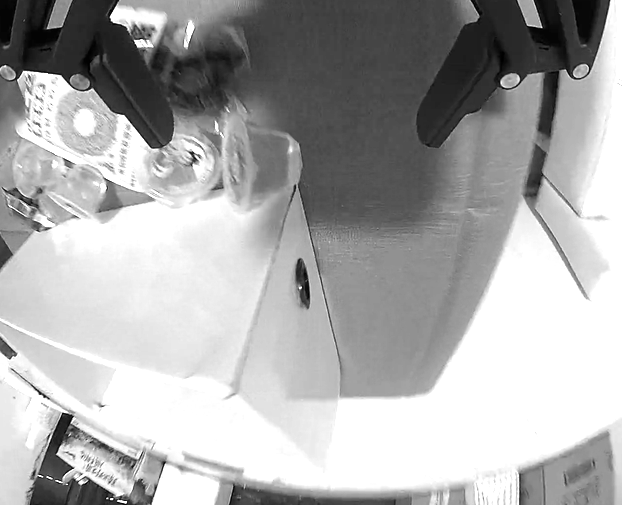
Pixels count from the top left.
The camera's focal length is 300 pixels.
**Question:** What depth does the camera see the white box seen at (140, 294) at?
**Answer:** The white box seen at (140, 294) sits about 10.5 cm away.

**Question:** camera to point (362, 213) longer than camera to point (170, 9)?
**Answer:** yes

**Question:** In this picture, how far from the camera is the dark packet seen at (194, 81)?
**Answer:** Its depth is about 11.6 cm.

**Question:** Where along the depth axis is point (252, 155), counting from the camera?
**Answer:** 11.9 cm from the camera.

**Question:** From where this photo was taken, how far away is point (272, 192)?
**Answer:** Depth: 13.7 cm.

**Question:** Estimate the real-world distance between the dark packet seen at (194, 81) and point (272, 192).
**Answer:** The distance is about 6.7 cm.

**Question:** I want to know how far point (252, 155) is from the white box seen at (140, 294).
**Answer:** Looks like 7.4 cm.

